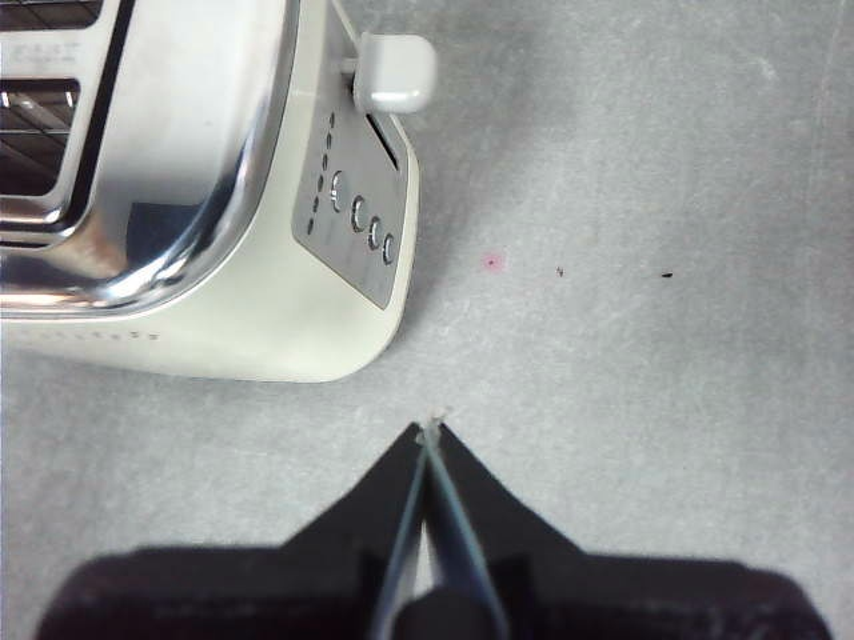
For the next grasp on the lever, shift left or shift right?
left
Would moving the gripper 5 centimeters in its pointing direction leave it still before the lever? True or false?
True
